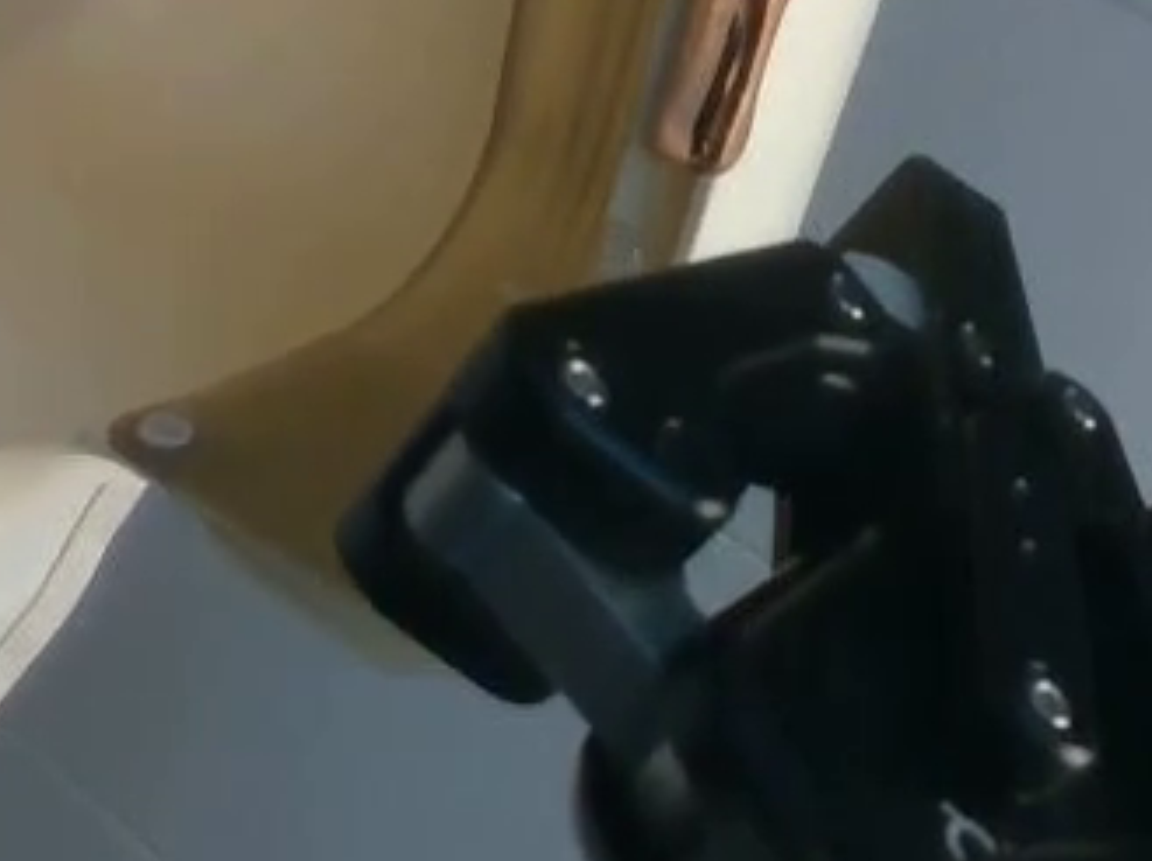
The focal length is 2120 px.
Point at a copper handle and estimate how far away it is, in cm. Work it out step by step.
Pixel: (730, 40)
Edges: (683, 28), (770, 56)
Apparent size = sqrt((770 - 683)^2 + (56 - 28)^2) = 91 px
True size: about 1.4 cm
Distance = focal length * true size / apparent size = 2120 * 1.4 / 91 = 32.6 cm
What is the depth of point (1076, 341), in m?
1.253
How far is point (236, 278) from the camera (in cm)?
52.4
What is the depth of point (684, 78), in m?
0.335
